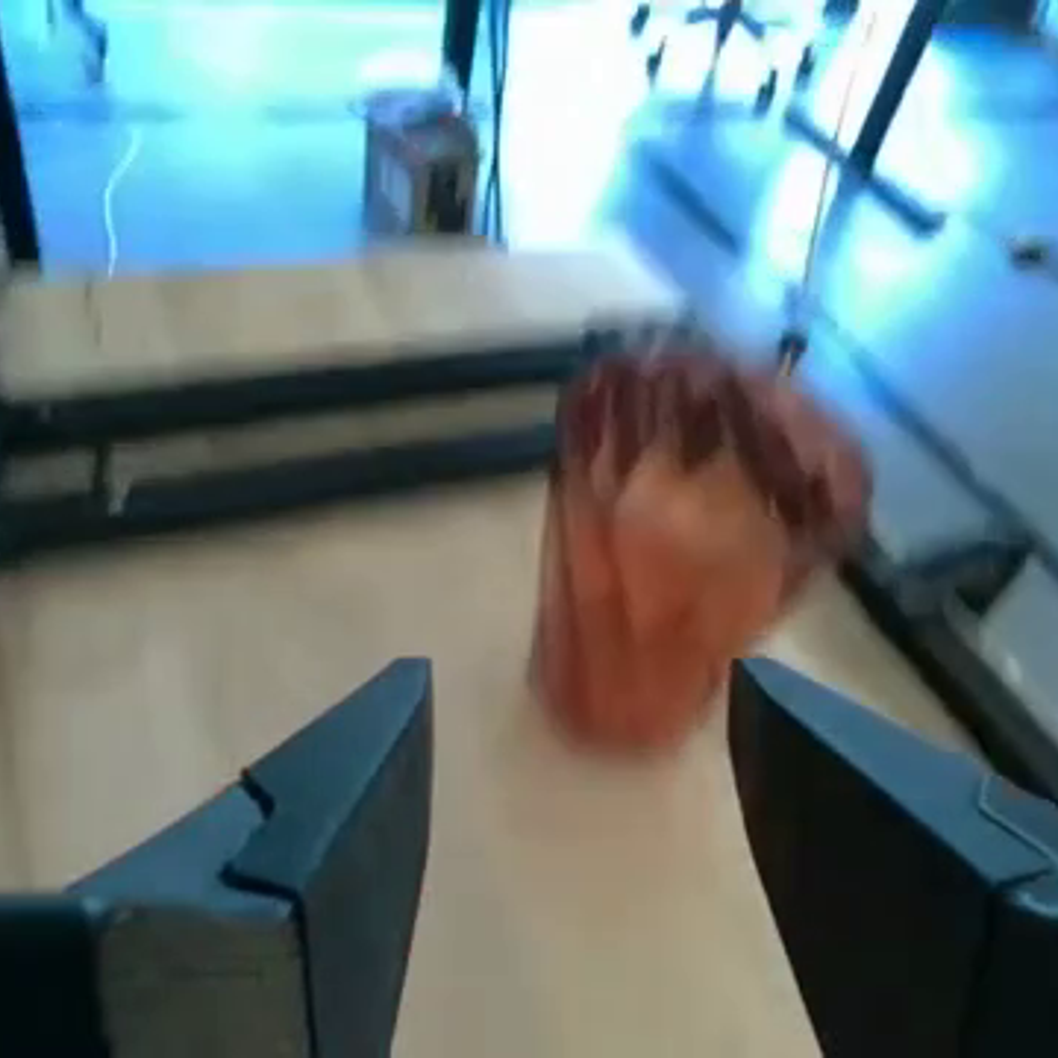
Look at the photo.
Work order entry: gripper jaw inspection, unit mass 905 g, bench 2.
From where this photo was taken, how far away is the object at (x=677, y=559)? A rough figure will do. 10 inches.
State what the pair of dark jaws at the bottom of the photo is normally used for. They are normally used to grasp and hold objects.
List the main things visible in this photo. In view are two dark gripper jaws, a blurry reddish-orange object, a pale tabletop, a raised pale ledge with dark bars, and a boxy object on the floor behind.
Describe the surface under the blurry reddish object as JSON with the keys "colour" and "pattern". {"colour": "pale beige", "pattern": "plain"}
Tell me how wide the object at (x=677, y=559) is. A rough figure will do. 3 inches.
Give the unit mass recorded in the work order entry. The recorded unit mass is 905 g.
